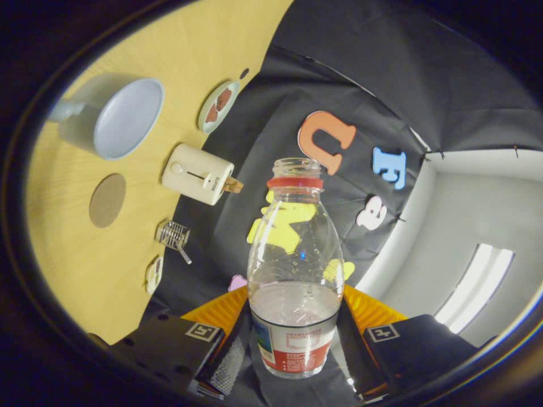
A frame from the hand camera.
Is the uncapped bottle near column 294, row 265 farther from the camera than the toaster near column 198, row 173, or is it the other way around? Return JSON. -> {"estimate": "toaster"}
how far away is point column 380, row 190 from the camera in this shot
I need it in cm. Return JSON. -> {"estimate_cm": 103.3}
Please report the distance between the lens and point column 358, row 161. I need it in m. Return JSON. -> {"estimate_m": 0.936}
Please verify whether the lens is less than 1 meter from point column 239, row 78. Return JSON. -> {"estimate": true}
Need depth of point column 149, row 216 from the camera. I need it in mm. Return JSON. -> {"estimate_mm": 437}
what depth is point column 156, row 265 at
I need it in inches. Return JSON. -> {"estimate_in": 21.6}
